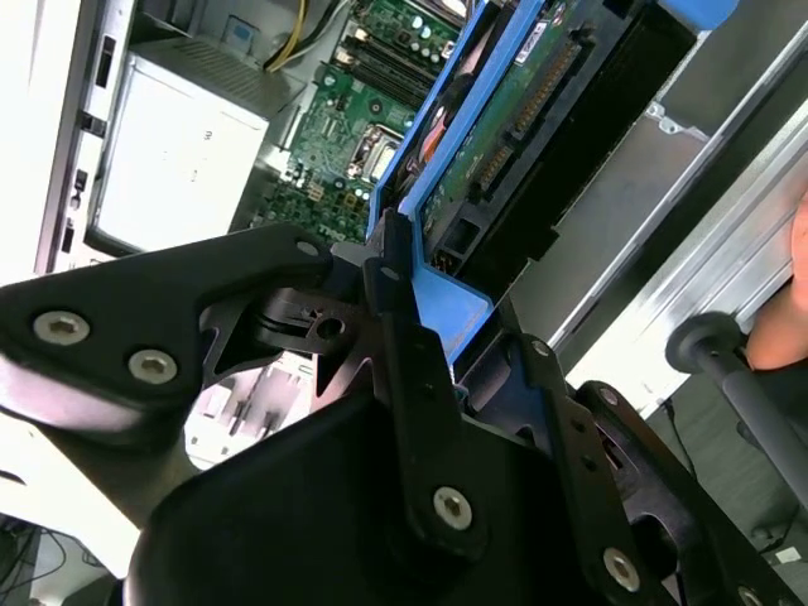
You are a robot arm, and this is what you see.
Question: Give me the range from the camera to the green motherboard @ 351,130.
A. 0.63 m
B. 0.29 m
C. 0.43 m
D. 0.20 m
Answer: C

